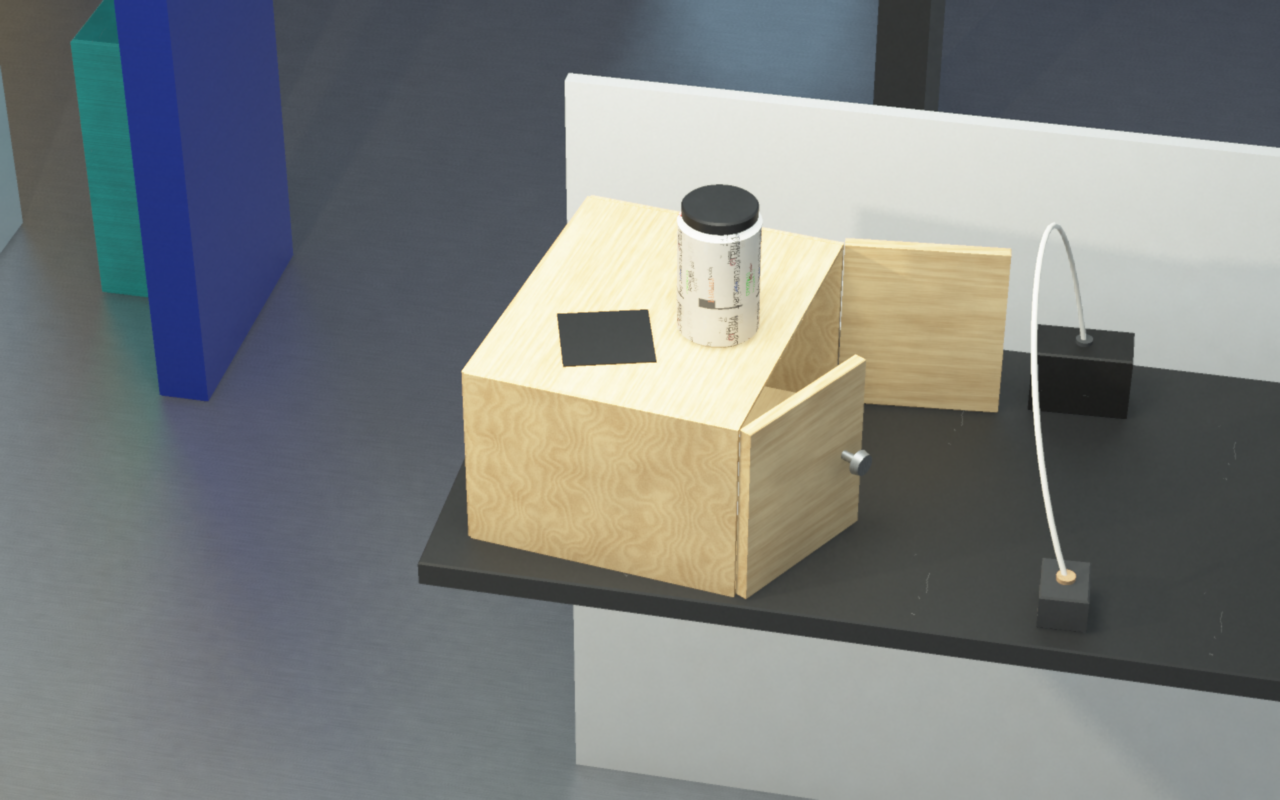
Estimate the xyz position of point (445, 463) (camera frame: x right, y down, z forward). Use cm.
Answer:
(-31.8, 10.4, 475.0)

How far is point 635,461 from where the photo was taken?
115.72 inches

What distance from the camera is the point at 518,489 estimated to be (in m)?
3.014

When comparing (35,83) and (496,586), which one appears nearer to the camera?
(496,586)

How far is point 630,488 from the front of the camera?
2.961m

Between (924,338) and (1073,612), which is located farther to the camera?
(924,338)

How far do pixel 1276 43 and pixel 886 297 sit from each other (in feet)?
9.798

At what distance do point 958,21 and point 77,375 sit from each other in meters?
2.062

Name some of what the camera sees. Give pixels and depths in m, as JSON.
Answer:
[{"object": "tile", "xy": [606, 338], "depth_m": 3.001}]

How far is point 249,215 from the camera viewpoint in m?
4.982

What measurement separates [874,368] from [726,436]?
1.339 ft

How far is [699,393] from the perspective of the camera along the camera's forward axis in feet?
9.595

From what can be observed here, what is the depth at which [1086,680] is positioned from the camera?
3.877 m

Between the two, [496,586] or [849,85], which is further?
[849,85]

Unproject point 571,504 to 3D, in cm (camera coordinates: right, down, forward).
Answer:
(-7.1, 10.8, 300.1)

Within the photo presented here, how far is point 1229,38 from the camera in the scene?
5.940 metres

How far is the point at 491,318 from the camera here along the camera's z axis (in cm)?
509.8

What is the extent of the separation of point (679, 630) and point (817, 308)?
0.885m
